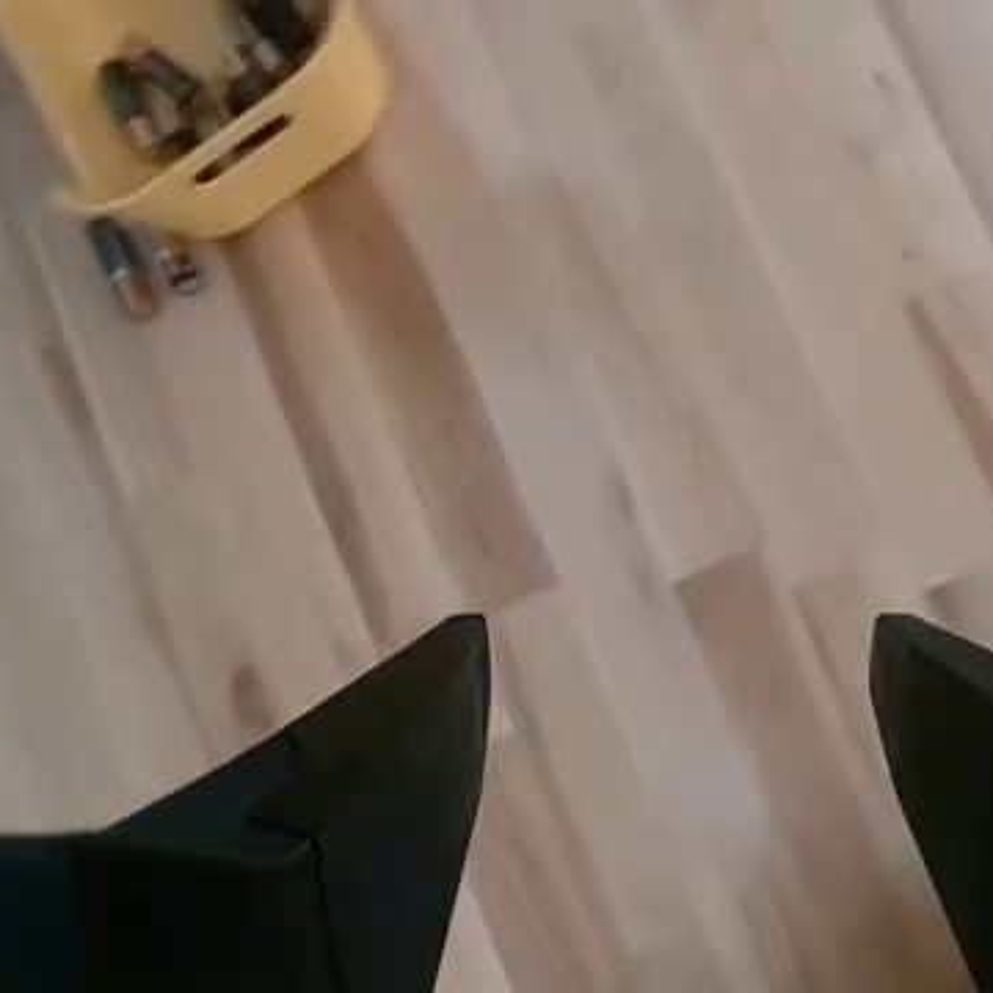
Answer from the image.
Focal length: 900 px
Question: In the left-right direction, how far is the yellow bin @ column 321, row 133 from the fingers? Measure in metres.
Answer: left by 0.133 metres

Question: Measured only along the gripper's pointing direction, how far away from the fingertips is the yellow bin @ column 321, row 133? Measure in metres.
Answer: around 0.310 metres

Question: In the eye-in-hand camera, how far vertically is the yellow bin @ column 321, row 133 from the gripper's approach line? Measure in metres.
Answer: up by 0.067 metres

